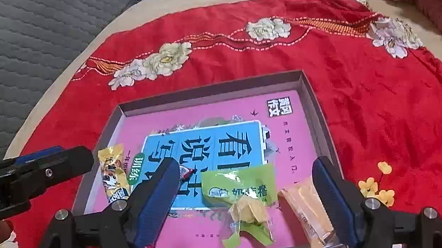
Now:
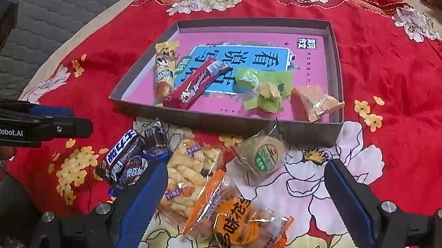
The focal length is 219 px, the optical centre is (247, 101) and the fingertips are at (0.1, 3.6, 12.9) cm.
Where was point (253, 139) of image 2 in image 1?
out of view
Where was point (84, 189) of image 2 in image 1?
out of view
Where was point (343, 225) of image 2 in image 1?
out of view
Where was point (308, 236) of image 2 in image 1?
out of view
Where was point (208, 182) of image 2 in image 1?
out of view
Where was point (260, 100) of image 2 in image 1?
[242, 225]
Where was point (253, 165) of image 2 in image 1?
out of view
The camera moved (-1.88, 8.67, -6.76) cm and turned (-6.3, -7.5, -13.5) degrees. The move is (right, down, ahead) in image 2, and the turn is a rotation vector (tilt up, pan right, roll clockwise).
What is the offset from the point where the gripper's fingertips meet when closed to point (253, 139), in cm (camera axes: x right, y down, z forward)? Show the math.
Match in image 1: out of view, so can't triangulate
Depth ≈ 20.5 cm
Right of the camera = (x − centre x) × depth ÷ focal length = (253 − 247) × 20.5 ÷ 219 = 0.6 cm
Down from the camera = (y − centre y) × depth ÷ focal length = (139 − 101) × 20.5 ÷ 219 = 3.6 cm
From the fingertips = (right, down, depth) − fingertips = (0.6, 3.6, 20.5) − (0.1, 3.6, 12.9) = (0.5, 0.0, 7.6) cm
Between the fingers? no
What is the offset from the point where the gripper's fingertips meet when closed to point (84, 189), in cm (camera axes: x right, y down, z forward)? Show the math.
Match in image 1: out of view, so can't triangulate
Depth ≈ 19.1 cm
Right of the camera ≈ -19.4 cm
Down from the camera ≈ 10.5 cm
From the fingertips = (right, down, depth) − fingertips = (-19.4, 10.5, 19.1) − (0.1, 3.6, 12.9) = (-19.5, 6.9, 6.2) cm
Between the fingers? no
